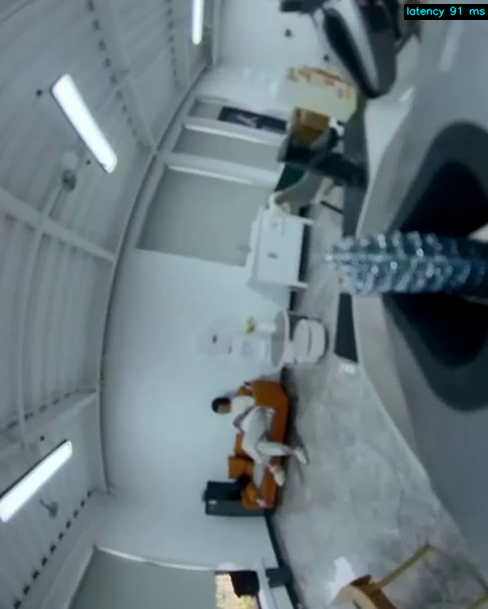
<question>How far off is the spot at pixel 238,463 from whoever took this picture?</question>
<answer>2.79 m</answer>
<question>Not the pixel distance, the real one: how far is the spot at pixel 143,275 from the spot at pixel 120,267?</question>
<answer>0.41 m</answer>
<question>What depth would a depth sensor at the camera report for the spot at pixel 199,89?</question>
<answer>2.97 m</answer>
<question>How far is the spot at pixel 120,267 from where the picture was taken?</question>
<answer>2.95 m</answer>
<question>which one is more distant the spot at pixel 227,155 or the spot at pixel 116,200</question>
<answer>the spot at pixel 227,155</answer>
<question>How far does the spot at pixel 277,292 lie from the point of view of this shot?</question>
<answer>3.09 m</answer>
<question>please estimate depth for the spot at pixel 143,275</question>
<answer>2.98 m</answer>
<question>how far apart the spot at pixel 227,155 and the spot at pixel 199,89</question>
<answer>1.84 m</answer>
